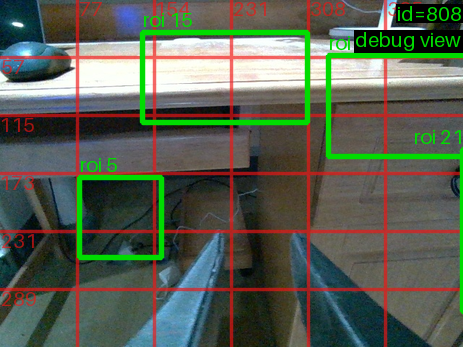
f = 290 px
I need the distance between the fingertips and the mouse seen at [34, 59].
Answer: 37.5 centimeters
